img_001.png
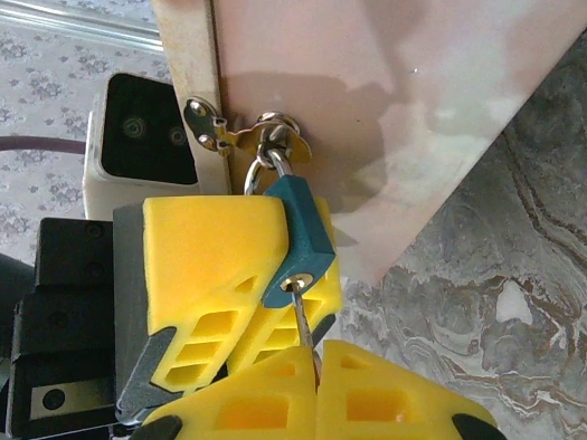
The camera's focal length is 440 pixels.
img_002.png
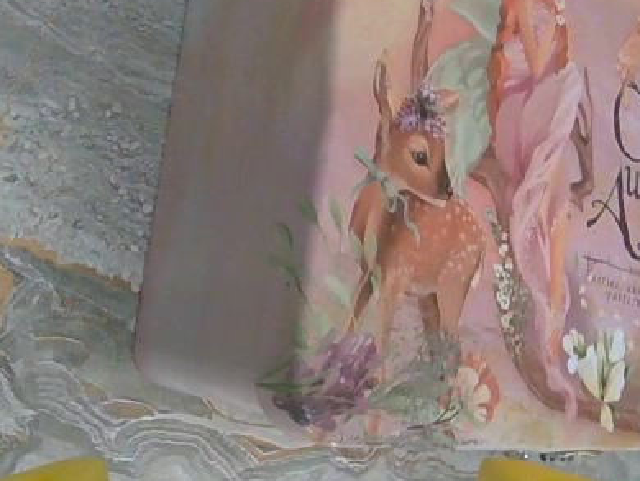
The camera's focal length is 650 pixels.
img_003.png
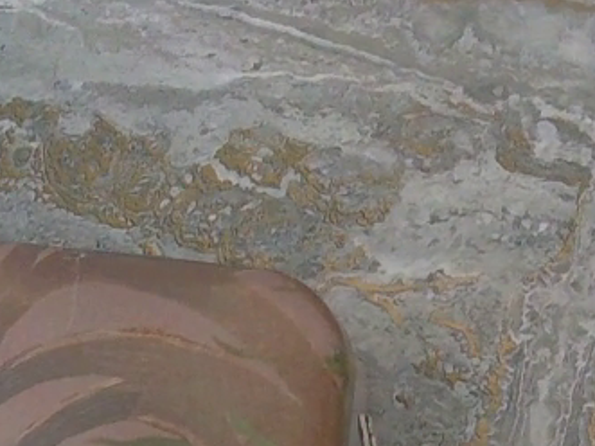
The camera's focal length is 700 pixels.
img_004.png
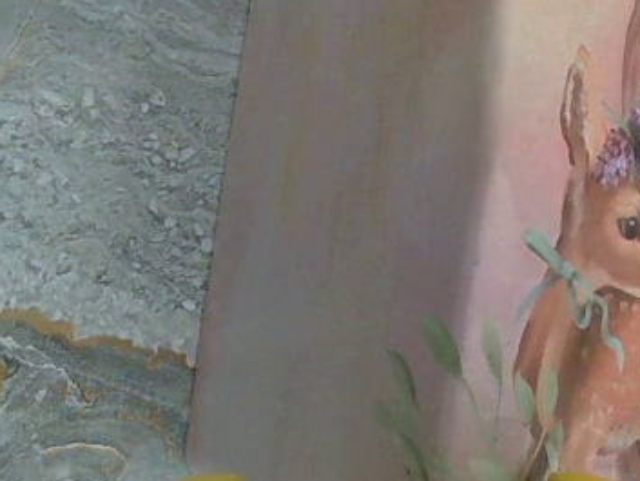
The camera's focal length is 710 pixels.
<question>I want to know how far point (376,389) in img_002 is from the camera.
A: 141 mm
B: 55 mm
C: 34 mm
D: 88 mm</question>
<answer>A: 141 mm</answer>
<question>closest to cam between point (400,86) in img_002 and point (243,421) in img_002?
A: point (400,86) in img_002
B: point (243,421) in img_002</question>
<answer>A: point (400,86) in img_002</answer>
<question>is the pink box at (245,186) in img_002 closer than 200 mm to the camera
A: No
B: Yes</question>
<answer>B: Yes</answer>
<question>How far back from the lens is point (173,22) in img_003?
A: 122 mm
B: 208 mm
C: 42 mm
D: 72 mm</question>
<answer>B: 208 mm</answer>
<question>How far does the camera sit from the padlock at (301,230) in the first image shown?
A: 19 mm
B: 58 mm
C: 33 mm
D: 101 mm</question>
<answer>D: 101 mm</answer>
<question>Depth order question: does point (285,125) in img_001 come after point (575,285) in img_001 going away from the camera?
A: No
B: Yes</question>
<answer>A: No</answer>
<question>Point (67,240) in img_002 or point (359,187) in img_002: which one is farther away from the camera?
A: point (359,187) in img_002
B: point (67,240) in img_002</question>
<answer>B: point (67,240) in img_002</answer>
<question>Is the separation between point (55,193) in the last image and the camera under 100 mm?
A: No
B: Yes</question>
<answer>A: No</answer>
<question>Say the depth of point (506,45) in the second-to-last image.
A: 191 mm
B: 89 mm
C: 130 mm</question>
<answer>A: 191 mm</answer>
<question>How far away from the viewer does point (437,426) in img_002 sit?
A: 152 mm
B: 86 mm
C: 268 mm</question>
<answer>A: 152 mm</answer>
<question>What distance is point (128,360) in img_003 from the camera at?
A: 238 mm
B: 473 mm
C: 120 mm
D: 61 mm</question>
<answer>C: 120 mm</answer>
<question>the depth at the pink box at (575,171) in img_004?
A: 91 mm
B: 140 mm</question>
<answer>A: 91 mm</answer>
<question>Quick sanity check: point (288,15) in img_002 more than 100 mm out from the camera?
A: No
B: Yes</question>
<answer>B: Yes</answer>
